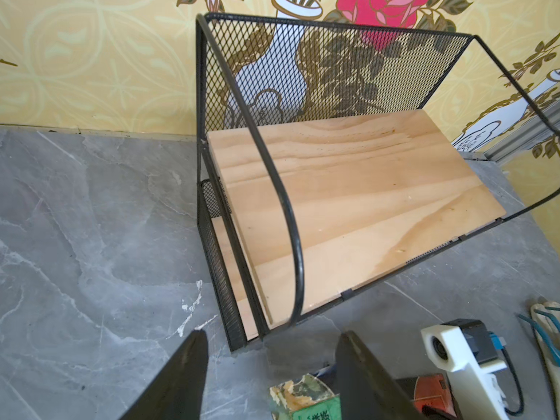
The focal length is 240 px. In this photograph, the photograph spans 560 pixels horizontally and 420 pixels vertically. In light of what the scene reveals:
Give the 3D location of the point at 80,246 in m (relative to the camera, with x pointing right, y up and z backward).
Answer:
(-0.238, -0.041, -0.280)

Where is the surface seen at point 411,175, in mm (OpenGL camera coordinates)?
(139, 35, -264)

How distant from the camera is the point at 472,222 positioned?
256 mm

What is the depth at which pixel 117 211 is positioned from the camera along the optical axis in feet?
1.022

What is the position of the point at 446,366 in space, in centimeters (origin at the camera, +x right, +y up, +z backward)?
(14.5, -12.8, -22.1)

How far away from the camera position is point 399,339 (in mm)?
354

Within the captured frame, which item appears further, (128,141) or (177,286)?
(128,141)

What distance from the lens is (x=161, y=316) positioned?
0.276 metres

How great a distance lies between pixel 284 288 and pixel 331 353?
20.6 cm

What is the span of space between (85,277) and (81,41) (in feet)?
0.839

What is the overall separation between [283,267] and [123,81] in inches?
12.96

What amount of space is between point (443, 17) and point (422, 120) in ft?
0.504

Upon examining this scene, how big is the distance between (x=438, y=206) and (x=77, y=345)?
15.32 inches

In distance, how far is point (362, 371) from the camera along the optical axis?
0.073m

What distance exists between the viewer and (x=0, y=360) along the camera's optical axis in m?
0.219

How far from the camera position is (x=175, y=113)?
1.235ft

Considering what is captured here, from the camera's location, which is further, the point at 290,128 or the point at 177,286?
the point at 177,286

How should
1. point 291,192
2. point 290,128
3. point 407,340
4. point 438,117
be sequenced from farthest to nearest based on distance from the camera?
point 438,117
point 407,340
point 290,128
point 291,192

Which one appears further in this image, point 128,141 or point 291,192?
point 128,141

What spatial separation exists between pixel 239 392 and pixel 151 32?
15.72 inches

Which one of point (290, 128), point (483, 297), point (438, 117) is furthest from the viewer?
point (438, 117)

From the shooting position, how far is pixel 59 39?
262mm

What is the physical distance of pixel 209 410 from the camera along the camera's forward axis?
0.252m
